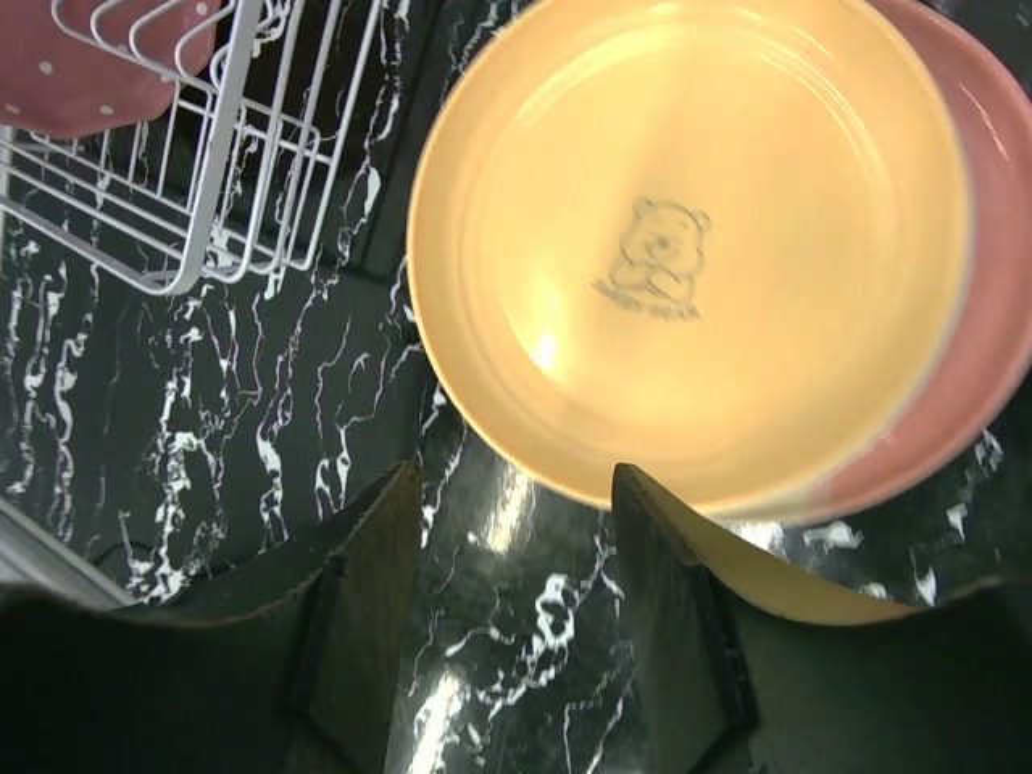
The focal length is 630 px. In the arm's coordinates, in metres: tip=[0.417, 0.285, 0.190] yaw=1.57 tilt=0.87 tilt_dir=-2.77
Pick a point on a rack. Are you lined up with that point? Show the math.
Rack: at (216, 186)
Where the gripper would land, going straight down: (635, 420)
Error right in the image ~ -0.168 m
Error up in the image ~ 0.101 m
Image right, in the arm's axes = (cos(yaw), sin(yaw)) = (cos(1.57), sin(1.57)) = (0.001, 1.000)
Image up, in the arm's axes = (-sin(yaw), cos(yaw)) = (-1.000, 0.001)
Move = error right * image right + error up * image up = -0.168 * (0.001, 1.000) + 0.101 * (-1.000, 0.001) = (-0.101, -0.168) m
New position = tip + move = (0.417, 0.285) + (-0.101, -0.168) = (0.316, 0.117) m
Distance to move = sqrt((-0.101)**2 + (-0.168)**2) = 0.196 m
Lined up (within 0.02 m)? 0.196 >= 0.02, so no
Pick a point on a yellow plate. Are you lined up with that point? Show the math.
Yellow plate: at (689, 229)
Where the gripper would land, going straight down: (635, 420)
Error right in the image ~ 0.021 m
Error up in the image ~ 0.075 m
Image right, in the arm's axes = (cos(yaw), sin(yaw)) = (cos(1.57), sin(1.57)) = (0.001, 1.000)
Image up, in the arm's axes = (-sin(yaw), cos(yaw)) = (-1.000, 0.001)
Move = error right * image right + error up * image up = 0.021 * (0.001, 1.000) + 0.075 * (-1.000, 0.001) = (-0.075, 0.021) m
New position = tip + move = (0.417, 0.285) + (-0.075, 0.021) = (0.342, 0.306) m
Distance to move = sqrt((-0.075)**2 + 0.021**2) = 0.078 m
Lined up (within 0.02 m)? 0.078 >= 0.02, so no
